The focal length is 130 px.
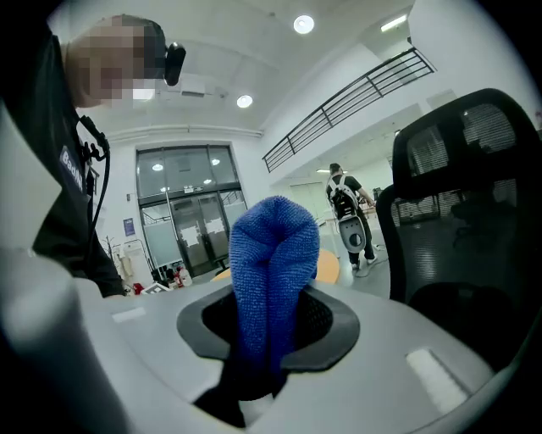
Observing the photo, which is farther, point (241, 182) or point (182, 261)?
point (241, 182)

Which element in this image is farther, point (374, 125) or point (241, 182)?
point (241, 182)

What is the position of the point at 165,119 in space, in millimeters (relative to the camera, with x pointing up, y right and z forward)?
(3169, -3605, 3057)

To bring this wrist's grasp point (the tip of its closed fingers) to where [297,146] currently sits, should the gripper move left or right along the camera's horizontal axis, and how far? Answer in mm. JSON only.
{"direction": "right", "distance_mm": 913}

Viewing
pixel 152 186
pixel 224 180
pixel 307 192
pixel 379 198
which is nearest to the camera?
pixel 379 198

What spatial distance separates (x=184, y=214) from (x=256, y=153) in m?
3.748

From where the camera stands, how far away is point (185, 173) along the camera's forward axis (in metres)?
3.883

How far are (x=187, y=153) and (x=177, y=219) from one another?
2.430 m

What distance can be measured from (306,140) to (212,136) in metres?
3.454

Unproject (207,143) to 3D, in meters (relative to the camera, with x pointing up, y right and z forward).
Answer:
(2.622, -2.428, 4.328)

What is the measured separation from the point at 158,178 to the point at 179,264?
9.257 feet

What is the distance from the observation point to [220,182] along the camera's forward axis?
455.3cm

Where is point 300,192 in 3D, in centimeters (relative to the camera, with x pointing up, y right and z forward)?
(92.3, 146.7, 621.2)

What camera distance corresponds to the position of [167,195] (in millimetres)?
3373

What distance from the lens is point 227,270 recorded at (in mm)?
1150

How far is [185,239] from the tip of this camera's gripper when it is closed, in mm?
4331

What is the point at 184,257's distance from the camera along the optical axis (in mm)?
3272

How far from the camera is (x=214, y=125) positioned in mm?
3983

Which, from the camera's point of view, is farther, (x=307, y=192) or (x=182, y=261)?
(x=307, y=192)

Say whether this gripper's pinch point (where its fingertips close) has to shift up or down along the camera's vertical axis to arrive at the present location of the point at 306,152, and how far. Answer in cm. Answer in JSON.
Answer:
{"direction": "up", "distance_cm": 192.7}

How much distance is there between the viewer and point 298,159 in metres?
4.062

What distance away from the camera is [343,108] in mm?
2563

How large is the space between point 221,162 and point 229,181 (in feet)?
2.874

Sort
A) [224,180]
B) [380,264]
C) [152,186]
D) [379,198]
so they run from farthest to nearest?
[224,180] > [152,186] > [380,264] > [379,198]

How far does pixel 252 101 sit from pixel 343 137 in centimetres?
354.0

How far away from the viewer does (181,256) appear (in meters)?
3.229

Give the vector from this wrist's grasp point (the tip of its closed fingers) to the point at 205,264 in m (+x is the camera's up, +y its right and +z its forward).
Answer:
(-1.635, -2.051, 3.501)
